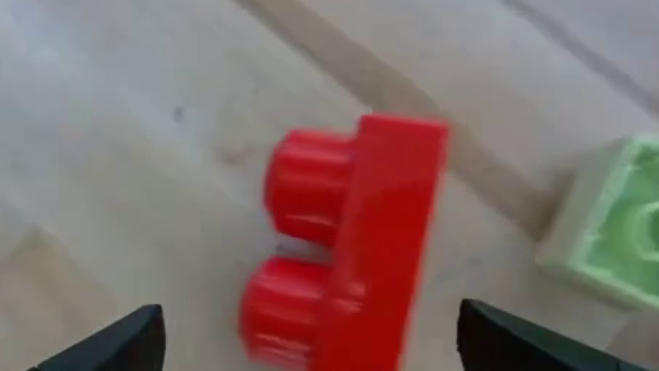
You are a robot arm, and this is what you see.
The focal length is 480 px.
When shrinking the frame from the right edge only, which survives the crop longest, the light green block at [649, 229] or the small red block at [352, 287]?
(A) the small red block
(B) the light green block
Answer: (A) the small red block
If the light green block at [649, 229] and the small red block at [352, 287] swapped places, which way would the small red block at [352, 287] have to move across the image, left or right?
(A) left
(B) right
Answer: (B) right
